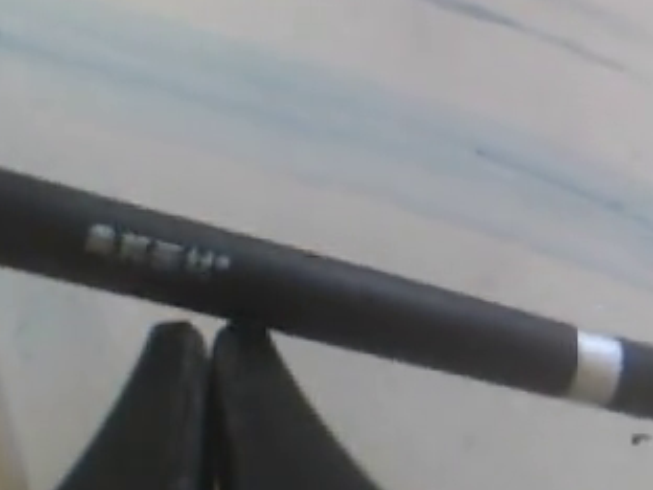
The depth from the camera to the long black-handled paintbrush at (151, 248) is 10.9 cm.
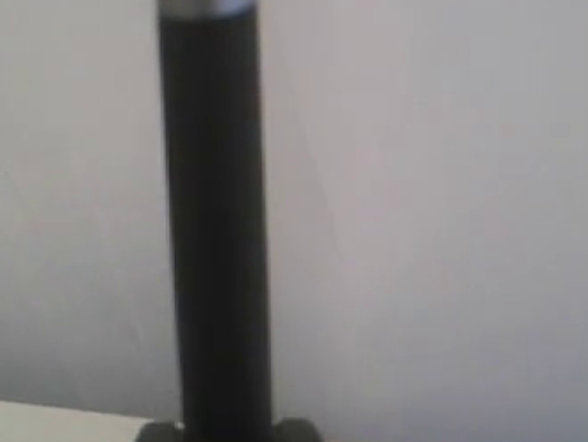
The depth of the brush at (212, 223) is 8.4 cm.
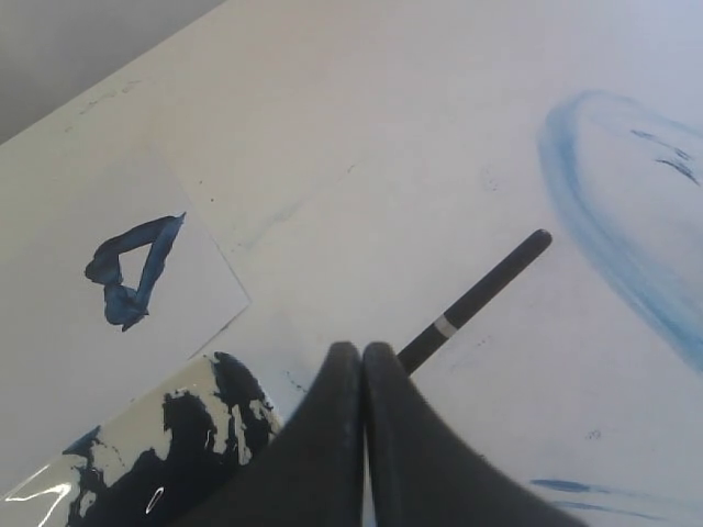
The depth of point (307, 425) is 8.5 cm.
